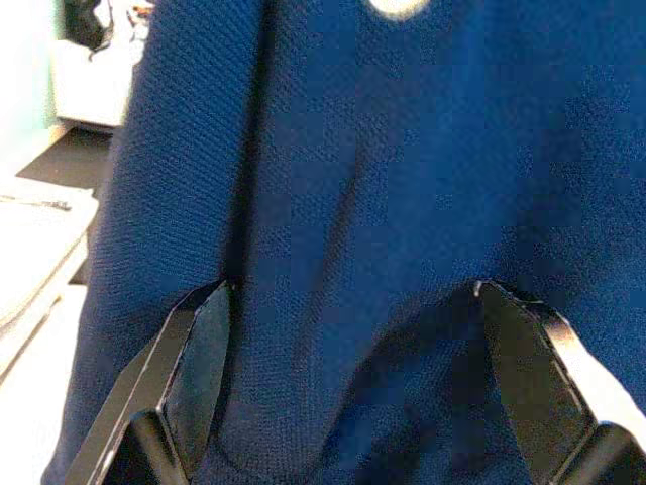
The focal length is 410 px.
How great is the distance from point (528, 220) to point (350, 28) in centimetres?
6.1

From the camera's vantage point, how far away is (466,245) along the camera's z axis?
0.332 ft

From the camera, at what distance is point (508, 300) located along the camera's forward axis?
0.090 m

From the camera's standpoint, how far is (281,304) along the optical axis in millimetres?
98

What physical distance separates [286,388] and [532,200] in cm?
7.5

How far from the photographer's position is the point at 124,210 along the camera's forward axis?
91 mm

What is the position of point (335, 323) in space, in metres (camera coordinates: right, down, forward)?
(0.002, 0.020, 0.100)

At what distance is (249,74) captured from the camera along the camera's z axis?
0.279ft

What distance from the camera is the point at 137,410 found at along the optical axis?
6.3cm

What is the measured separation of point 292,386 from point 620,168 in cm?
9.1

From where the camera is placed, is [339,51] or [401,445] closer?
[339,51]

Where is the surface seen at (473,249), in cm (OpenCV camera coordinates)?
(3.6, 0.2, 10.0)

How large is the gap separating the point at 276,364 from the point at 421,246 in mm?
46

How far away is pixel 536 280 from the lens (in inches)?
3.89

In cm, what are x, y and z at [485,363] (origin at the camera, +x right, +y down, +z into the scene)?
(4.1, 3.2, 10.6)

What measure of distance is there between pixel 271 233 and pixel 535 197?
0.210 ft

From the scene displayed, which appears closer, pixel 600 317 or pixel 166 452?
pixel 166 452

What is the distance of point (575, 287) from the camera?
0.097 m

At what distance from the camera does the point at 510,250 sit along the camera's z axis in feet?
0.327

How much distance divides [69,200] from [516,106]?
41.57 inches
